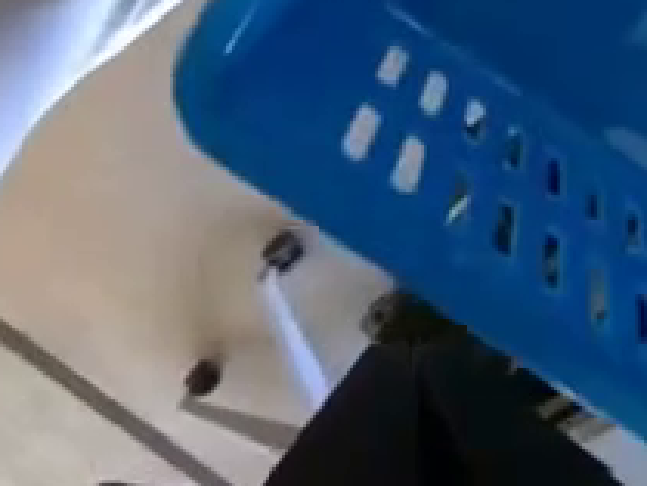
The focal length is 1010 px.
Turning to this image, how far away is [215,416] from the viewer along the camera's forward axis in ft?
5.627

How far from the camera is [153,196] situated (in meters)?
1.544

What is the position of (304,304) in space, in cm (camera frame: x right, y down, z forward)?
(-2.9, 9.4, 157.0)

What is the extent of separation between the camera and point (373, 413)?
0.278ft

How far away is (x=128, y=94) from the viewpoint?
1.444 meters

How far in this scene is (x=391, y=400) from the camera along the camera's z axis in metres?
0.088

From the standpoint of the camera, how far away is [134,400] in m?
1.807

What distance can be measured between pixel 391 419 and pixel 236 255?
4.881ft

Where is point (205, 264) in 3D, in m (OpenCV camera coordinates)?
(-0.185, 0.033, 1.594)

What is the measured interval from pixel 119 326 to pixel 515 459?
168.8 centimetres

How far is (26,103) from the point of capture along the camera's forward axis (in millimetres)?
797

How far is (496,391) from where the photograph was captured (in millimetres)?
89

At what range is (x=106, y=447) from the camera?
1858 mm

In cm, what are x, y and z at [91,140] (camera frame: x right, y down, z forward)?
(-34.6, -15.3, 150.4)
